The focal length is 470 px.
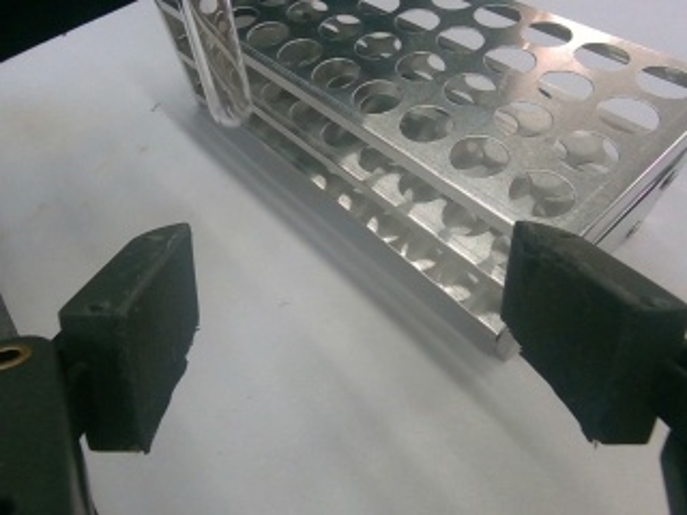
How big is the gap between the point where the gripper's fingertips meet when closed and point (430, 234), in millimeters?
71

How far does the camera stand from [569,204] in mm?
138

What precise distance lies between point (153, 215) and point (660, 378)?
23.2cm

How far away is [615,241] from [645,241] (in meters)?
0.036

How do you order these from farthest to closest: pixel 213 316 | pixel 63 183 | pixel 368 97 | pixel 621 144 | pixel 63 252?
pixel 63 183 > pixel 63 252 > pixel 213 316 > pixel 368 97 > pixel 621 144

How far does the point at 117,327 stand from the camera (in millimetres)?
68

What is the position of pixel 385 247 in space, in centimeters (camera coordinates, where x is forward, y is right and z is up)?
(22.1, 1.9, 0.5)

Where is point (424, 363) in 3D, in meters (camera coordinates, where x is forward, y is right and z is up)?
(0.188, 0.032, -0.042)

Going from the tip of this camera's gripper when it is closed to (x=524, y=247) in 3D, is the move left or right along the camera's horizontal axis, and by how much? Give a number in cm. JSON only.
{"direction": "right", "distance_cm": 3.5}

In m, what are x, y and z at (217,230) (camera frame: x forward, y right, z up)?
(0.236, -0.065, 0.014)

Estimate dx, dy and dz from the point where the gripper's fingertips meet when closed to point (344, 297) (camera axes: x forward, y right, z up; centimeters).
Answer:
(9.6, -0.2, -0.9)

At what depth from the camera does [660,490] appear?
0.519 ft

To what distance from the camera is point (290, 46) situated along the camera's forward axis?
199 millimetres

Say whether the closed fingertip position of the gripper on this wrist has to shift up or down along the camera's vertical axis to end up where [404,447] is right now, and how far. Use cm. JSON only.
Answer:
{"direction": "down", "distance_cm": 6.1}

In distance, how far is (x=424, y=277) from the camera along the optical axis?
0.689ft

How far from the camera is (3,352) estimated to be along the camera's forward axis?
0.067m

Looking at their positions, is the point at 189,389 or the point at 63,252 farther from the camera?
the point at 63,252

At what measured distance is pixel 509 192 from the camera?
0.142 metres

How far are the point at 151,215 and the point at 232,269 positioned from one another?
63 mm

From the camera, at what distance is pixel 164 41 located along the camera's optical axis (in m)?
0.343

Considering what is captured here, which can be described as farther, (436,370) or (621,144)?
(436,370)

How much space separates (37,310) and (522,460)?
22.3 centimetres

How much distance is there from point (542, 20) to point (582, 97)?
4.7 cm

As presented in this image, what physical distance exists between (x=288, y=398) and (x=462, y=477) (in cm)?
6.9

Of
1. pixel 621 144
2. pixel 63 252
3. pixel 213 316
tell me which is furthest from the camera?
pixel 63 252

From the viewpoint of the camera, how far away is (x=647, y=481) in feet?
0.524

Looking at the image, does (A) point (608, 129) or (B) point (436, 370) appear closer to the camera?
(A) point (608, 129)
